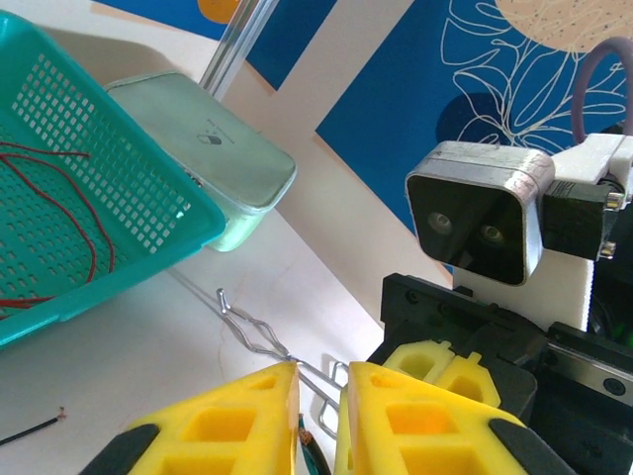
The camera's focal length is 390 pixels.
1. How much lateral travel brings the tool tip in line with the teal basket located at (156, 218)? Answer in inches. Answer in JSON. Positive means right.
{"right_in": -7.2}
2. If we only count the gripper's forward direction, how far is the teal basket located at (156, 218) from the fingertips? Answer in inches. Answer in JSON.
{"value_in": 12.8}
